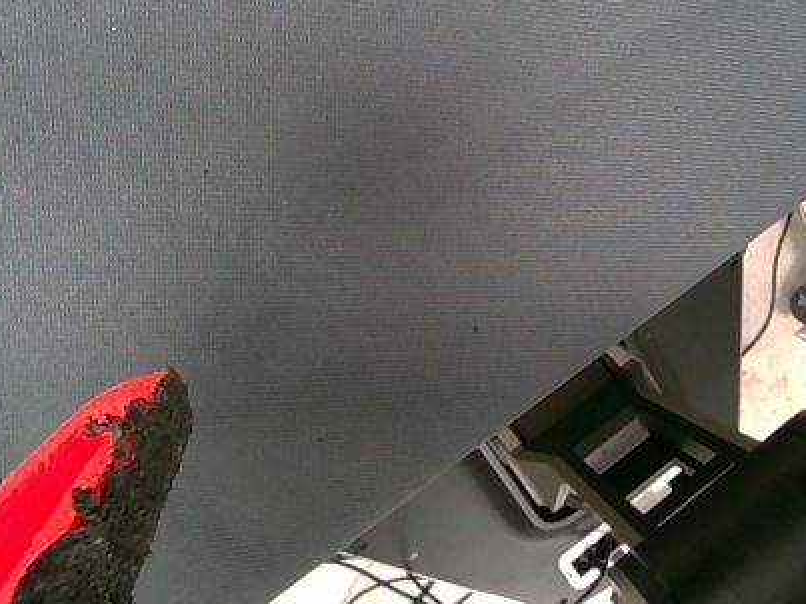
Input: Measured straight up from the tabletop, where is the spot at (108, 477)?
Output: It's 0.084 metres up.
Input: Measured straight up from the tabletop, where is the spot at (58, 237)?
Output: It's 0.000 metres up.
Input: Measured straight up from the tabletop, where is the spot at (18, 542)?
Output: It's 0.091 metres up.
